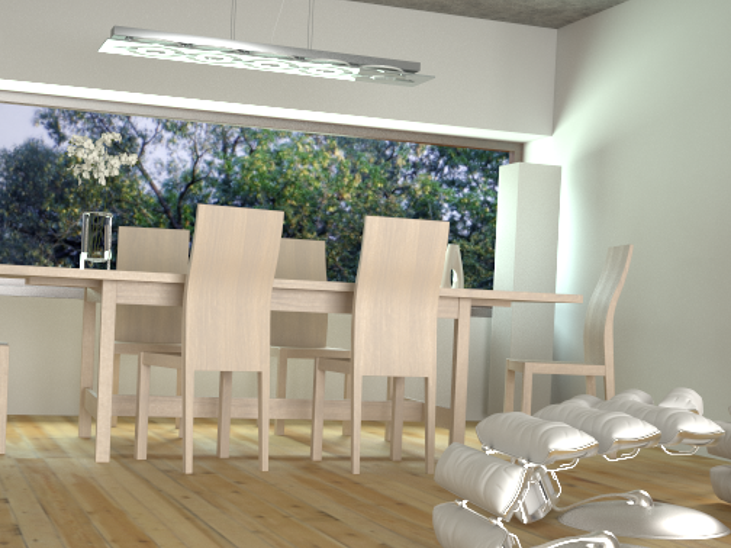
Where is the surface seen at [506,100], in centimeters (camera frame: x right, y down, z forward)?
(87, -106, 794)

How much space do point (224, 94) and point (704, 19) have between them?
2655mm

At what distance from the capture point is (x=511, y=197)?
7568 millimetres

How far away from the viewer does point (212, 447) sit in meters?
5.77

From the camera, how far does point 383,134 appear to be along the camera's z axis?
8093 millimetres

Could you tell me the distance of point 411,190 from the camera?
818 centimetres

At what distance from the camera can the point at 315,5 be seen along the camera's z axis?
24.7ft

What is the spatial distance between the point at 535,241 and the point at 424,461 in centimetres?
233

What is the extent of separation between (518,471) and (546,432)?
14 cm

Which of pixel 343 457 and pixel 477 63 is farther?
pixel 477 63

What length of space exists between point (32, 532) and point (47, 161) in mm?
4273

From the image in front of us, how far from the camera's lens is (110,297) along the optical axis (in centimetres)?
509

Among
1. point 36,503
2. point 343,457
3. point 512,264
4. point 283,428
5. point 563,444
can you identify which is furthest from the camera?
point 512,264

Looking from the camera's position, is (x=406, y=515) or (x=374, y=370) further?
(x=374, y=370)

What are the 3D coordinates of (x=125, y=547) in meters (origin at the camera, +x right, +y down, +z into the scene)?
(-0.63, 0.71, 3.34)

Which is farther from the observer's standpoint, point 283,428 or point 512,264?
point 512,264

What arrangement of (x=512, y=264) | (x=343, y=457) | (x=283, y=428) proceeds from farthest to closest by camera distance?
1. (x=512, y=264)
2. (x=283, y=428)
3. (x=343, y=457)

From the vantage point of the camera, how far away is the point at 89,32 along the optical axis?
7106 mm

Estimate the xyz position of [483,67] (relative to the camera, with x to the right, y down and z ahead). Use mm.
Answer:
(721, -1255, 7884)

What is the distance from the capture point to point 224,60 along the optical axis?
5807 millimetres

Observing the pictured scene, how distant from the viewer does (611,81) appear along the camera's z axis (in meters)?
7.38

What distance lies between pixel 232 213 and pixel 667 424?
7.53 feet

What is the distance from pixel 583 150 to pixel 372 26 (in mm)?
1445
